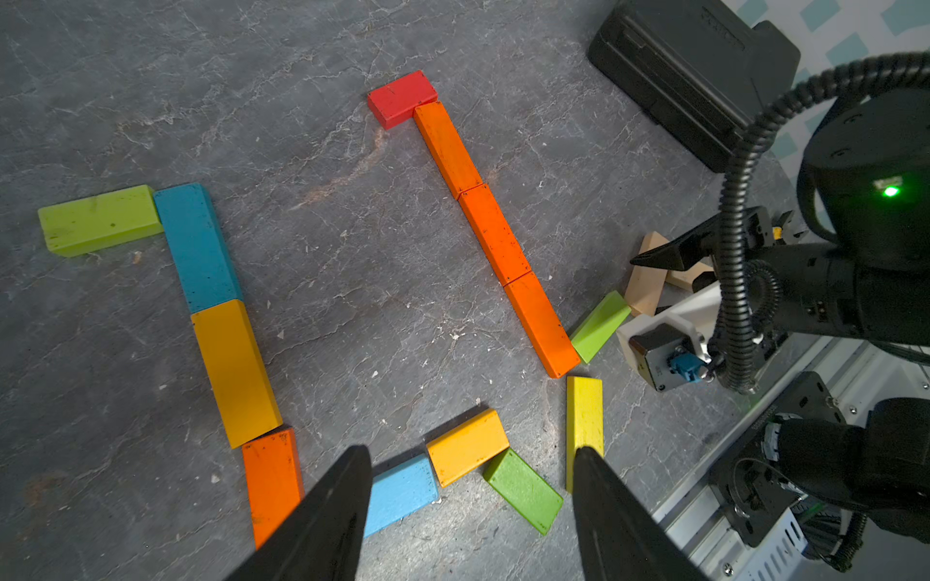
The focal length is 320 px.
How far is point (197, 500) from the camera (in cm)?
21.2
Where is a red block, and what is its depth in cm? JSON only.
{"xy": [402, 95], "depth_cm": 30.5}
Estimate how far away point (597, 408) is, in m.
0.284
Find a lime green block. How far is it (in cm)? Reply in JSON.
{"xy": [88, 224], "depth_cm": 21.8}
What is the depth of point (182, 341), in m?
0.229
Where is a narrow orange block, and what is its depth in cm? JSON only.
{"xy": [269, 454], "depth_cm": 21.6}
